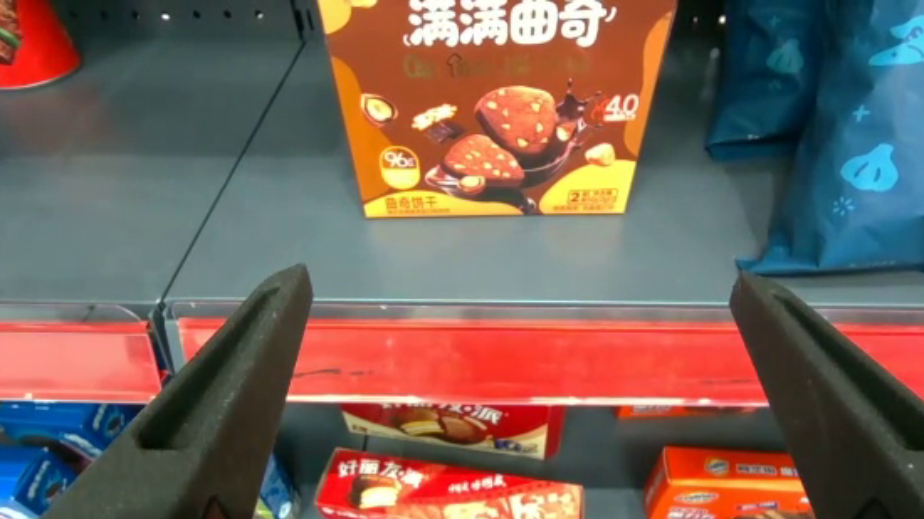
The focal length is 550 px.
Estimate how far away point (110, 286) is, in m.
0.255
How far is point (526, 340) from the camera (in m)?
0.238
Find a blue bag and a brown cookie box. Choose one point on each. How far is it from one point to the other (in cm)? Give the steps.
Blue bag: pixel (892, 136), depth ≈ 20.4 cm
Brown cookie box: pixel (506, 101), depth ≈ 22.4 cm
Offset across the image ≈ 14.5 cm
Depth offset = 22.4 − 20.4 = 2.0 cm
Distance = √(offset across the image² + depth offset²) = √(14.5² + 2.0²) = 14.6 cm
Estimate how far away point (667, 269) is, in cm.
24.9
